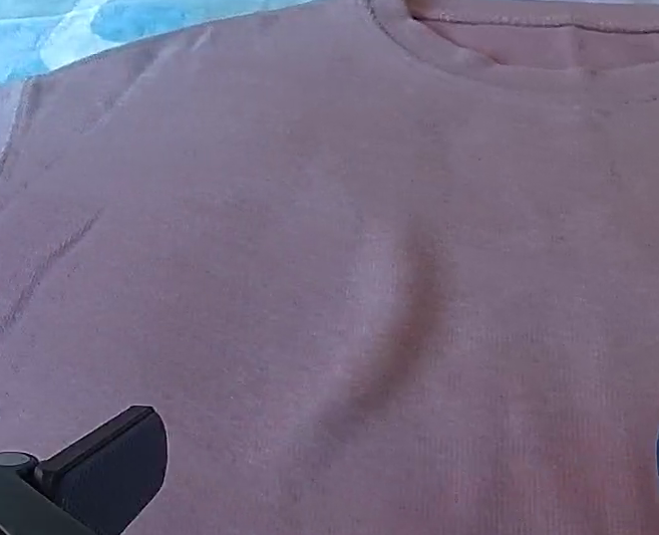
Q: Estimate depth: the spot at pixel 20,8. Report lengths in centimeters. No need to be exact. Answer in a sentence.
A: Relative to the camera, the spot at pixel 20,8 sits at a depth of 42 centimeters.
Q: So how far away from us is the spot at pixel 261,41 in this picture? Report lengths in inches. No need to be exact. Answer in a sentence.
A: The depth of the spot at pixel 261,41 is 14 inches.
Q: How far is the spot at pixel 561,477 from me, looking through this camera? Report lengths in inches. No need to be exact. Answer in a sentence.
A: The depth of the spot at pixel 561,477 is 7 inches.
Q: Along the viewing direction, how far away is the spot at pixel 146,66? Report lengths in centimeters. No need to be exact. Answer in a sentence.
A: The spot at pixel 146,66 appears at a camera distance of 35 centimeters.
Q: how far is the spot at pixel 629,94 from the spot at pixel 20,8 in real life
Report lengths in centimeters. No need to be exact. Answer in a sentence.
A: From the spot at pixel 20,8 to the spot at pixel 629,94 it is 36 centimeters.
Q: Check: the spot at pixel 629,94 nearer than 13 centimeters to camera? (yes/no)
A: No.
